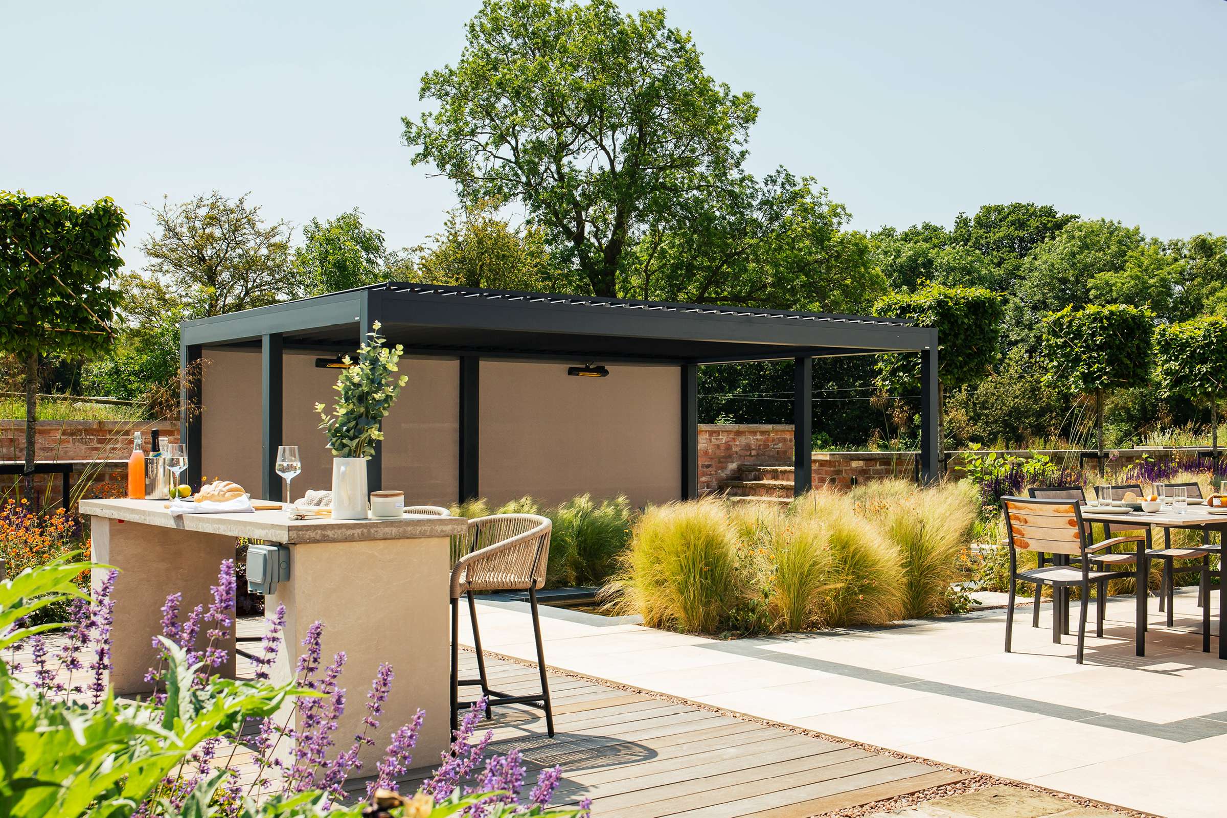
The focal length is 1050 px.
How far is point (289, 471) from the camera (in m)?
4.18
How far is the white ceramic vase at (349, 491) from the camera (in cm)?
365.4
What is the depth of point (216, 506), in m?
4.06
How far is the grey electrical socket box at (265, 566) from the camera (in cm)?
336.3
